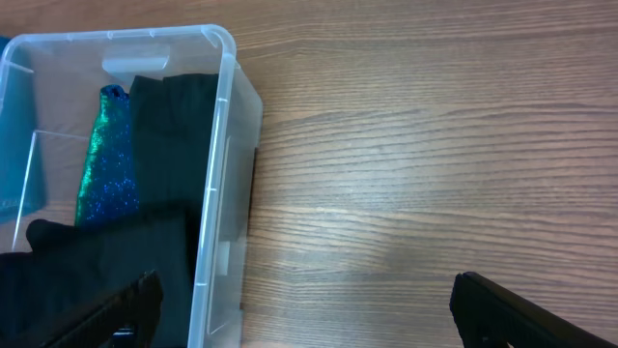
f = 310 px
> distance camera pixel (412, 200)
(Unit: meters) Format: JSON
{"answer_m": 0.368}
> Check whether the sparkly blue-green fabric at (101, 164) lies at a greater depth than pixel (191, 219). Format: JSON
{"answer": true}
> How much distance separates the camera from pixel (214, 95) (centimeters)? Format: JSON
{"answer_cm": 35.7}
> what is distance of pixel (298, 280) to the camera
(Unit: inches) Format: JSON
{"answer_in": 15.1}
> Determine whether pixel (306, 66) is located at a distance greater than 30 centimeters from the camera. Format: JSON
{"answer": true}
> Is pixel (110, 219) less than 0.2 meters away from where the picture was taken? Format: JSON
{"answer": false}
